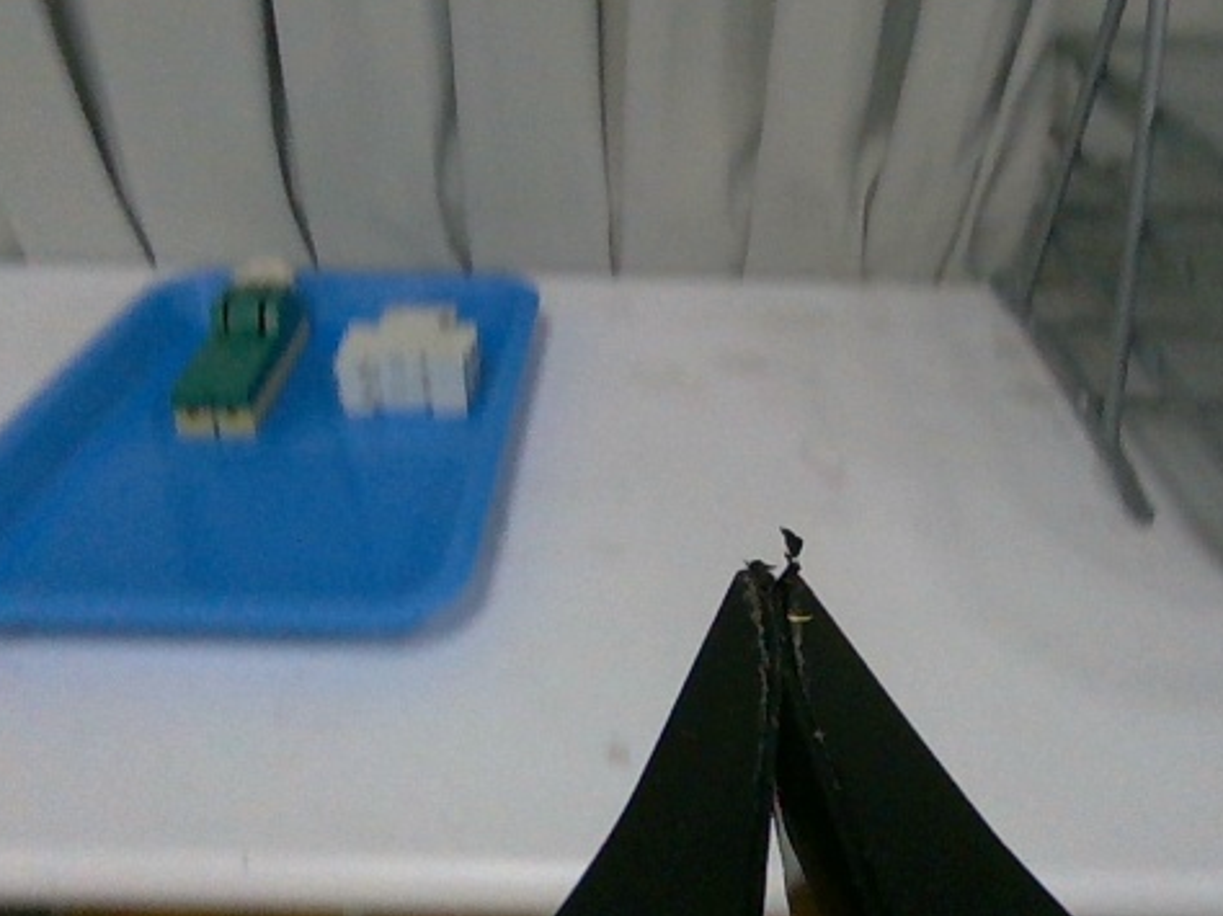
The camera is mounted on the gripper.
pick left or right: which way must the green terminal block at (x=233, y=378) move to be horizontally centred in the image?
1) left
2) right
2)
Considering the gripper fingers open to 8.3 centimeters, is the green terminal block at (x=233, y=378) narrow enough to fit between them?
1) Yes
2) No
1)
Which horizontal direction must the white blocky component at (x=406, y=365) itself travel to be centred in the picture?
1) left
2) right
2)
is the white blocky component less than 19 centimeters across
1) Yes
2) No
1)
